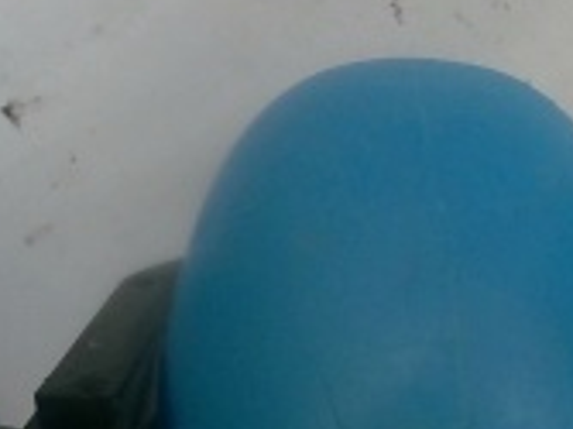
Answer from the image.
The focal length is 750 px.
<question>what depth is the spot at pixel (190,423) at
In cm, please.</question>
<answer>8.0 centimeters or so.</answer>
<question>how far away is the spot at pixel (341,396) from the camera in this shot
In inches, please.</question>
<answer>About 2.8 inches.</answer>
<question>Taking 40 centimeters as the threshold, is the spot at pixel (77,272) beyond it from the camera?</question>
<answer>no</answer>
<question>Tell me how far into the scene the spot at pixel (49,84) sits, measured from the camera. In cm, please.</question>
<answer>The camera is 25.5 centimeters from the spot at pixel (49,84).</answer>
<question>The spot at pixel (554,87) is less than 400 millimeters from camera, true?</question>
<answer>yes</answer>
